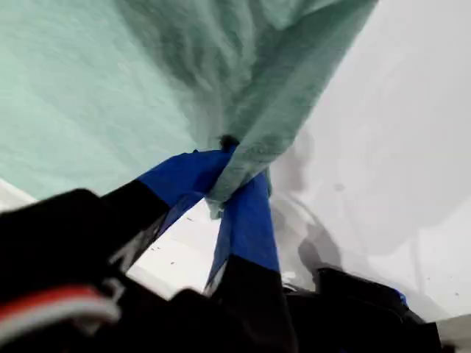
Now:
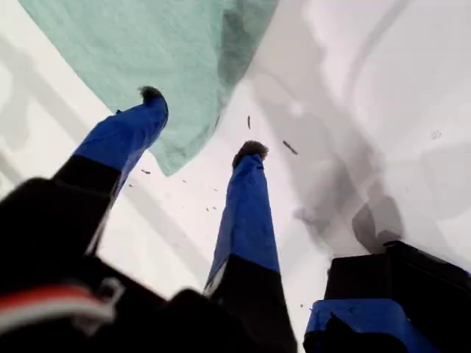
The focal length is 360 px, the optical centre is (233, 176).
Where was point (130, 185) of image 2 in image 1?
hidden
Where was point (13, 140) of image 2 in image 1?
out of view
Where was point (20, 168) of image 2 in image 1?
out of view
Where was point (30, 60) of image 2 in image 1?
out of view
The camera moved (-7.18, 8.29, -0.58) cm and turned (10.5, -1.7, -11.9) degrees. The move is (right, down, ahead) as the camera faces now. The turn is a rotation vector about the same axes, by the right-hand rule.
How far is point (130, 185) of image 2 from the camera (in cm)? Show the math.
Match in image 1: hidden, so can't triangulate
Depth ~ 38.7 cm
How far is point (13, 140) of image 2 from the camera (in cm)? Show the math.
Match in image 1: out of view, so can't triangulate
Depth ~ 42.4 cm
